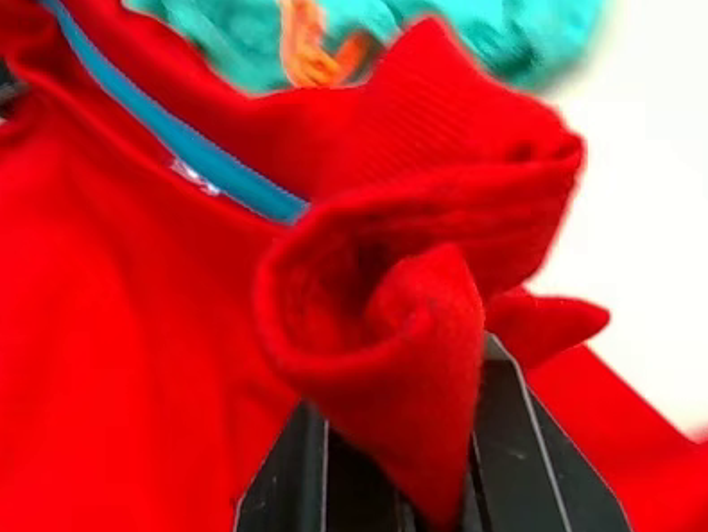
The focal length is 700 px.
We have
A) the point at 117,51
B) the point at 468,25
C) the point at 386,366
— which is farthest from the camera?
the point at 468,25

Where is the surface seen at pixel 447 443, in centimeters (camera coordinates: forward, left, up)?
(6.1, -0.8, -1.5)

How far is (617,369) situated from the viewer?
0.21 m

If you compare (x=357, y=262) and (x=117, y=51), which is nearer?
(x=357, y=262)

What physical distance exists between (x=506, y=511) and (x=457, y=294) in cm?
1.9

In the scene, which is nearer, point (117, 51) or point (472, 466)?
point (472, 466)

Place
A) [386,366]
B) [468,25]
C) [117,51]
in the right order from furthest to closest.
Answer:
[468,25]
[117,51]
[386,366]

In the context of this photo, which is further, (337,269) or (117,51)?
(117,51)

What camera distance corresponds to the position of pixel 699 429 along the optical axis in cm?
18.6

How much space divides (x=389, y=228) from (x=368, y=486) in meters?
0.02

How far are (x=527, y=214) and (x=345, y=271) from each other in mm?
18

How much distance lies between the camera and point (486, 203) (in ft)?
0.21

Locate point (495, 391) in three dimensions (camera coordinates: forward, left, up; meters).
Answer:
(0.070, -0.014, -0.012)

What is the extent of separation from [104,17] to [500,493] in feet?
0.41

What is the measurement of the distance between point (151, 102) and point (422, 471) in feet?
0.32

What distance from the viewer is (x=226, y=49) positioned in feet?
1.19

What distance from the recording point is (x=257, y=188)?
11.6 centimetres

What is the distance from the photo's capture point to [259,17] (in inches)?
14.74

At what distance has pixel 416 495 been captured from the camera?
0.06 meters

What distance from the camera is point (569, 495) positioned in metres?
0.06

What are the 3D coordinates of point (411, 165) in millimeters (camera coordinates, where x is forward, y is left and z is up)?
(69, -6, 10)

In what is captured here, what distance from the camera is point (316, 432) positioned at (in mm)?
67
